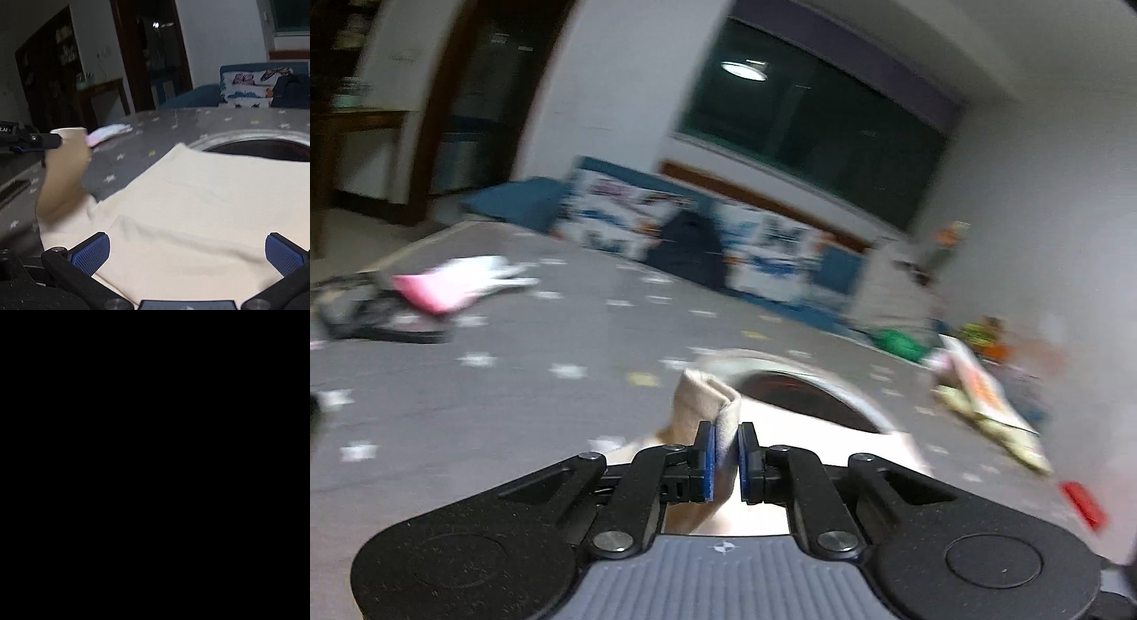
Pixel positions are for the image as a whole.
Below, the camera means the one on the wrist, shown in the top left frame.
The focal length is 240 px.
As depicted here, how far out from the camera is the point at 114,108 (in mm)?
3107

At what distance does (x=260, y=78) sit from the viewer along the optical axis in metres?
1.683

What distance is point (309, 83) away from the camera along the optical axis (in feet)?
4.308

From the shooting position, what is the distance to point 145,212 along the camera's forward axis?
298mm

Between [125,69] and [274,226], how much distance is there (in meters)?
2.820

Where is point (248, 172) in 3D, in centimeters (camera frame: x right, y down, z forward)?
(13.4, 2.4, 32.5)

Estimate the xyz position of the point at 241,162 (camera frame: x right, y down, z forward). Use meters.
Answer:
(0.133, 0.011, 0.357)

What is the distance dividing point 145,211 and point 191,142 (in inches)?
9.44

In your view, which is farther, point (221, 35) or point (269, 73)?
point (221, 35)

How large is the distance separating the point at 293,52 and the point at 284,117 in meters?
1.567

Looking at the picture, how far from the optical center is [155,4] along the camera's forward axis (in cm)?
277.4

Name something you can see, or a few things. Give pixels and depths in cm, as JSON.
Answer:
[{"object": "sweater", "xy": [220, 205], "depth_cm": 27.4}]

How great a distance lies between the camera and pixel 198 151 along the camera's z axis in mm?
429

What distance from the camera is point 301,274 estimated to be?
0.060 meters

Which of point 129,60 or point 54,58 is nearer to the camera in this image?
point 129,60

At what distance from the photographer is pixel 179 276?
189 millimetres

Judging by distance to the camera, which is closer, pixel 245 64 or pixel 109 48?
pixel 245 64

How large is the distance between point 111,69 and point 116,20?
2.056 feet
